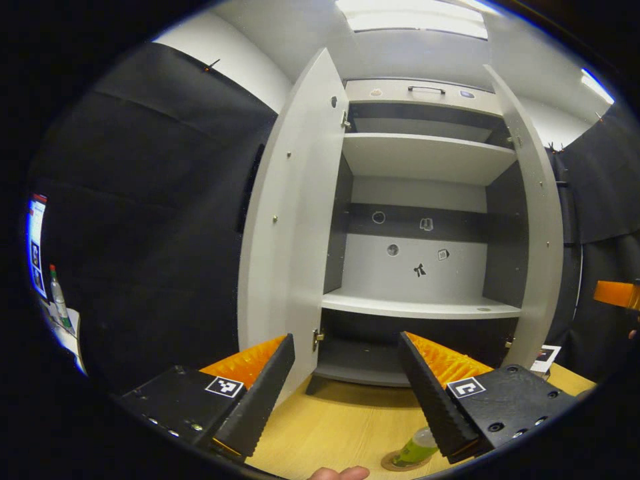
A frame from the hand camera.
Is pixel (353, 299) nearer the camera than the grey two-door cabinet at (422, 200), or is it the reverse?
pixel (353, 299)
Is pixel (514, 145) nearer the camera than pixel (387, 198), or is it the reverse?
pixel (514, 145)
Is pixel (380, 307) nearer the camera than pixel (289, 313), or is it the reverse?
pixel (289, 313)
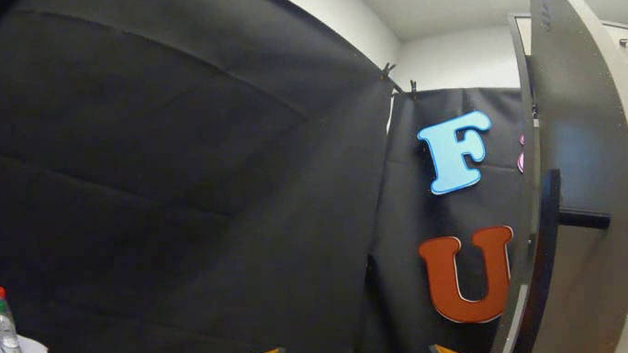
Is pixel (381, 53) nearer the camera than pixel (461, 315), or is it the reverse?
pixel (461, 315)
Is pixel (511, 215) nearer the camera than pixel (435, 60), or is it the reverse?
pixel (511, 215)
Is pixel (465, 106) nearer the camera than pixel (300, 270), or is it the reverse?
pixel (300, 270)
